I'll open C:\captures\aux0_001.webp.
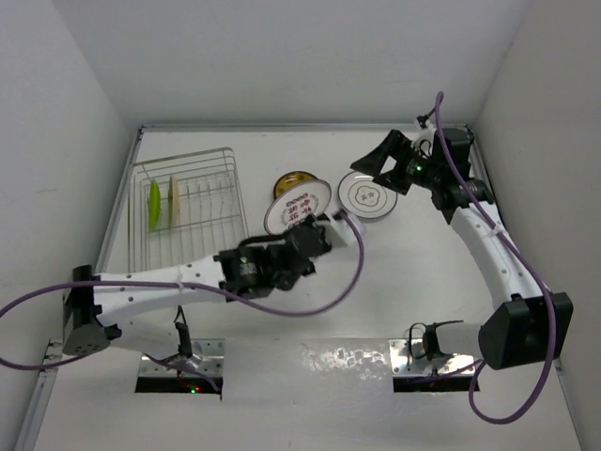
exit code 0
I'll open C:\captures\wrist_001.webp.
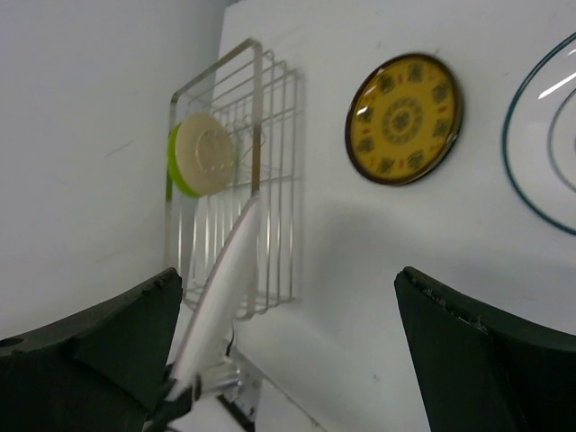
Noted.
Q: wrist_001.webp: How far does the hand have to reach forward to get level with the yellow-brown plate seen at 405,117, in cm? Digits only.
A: 27.6
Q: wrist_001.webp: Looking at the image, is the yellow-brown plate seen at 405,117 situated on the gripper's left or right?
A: right
